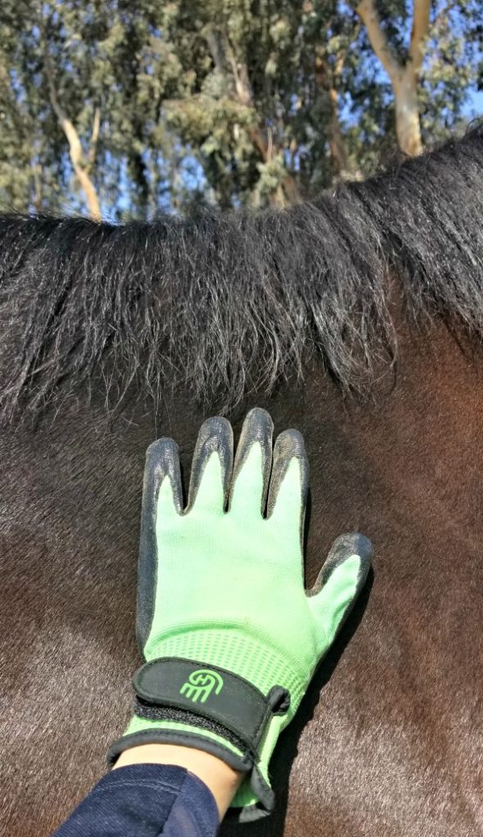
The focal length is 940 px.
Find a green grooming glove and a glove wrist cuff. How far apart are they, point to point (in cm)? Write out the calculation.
Green grooming glove: at (234, 599), depth ≈ 56.1 cm
Glove wrist cuff: at (208, 700), depth ≈ 51.7 cm
Gap in the image plane ≈ 4.9 cm
Depth gap = 56.1 - 51.7 = 4.4 cm
Distance = sqrt(gap in the image plane^2 + depth gap^2) = sqrt(4.9^2 + 4.4^2) = 6.6 cm
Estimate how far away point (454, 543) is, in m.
0.628
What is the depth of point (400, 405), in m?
0.645
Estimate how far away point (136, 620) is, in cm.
57.9
